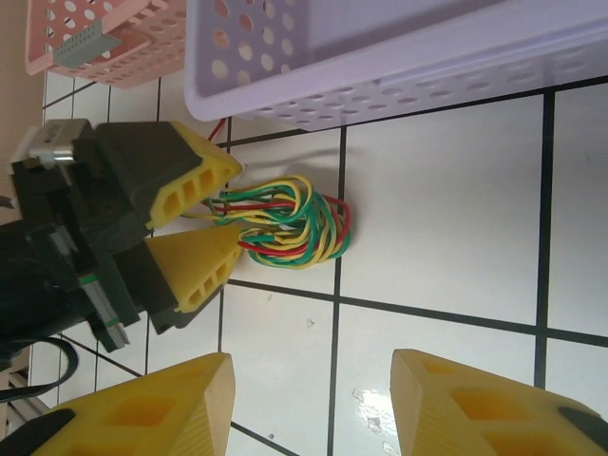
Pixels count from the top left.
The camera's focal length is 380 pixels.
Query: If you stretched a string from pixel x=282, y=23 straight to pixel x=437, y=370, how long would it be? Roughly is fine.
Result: That's roughly 202 mm.
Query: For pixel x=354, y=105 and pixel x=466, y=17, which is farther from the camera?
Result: It's pixel x=354, y=105.
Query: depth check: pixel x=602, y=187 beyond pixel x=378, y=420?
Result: no
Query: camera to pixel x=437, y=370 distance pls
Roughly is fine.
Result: Roughly 76 mm.
